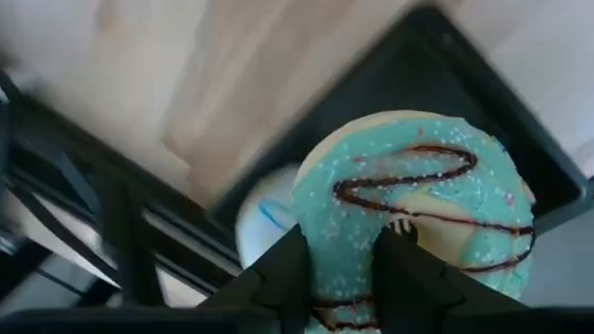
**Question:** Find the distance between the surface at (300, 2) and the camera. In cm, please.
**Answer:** 18.0 cm.

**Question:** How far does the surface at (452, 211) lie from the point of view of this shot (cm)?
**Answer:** 9.0 cm.

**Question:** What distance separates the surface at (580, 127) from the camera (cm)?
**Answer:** 18.4 cm.

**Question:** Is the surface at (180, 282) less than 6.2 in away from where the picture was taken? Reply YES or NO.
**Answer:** NO.

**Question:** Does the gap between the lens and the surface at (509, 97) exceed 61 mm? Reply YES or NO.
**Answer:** YES.

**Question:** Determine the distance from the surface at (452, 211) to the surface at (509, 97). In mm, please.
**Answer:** 73 mm.

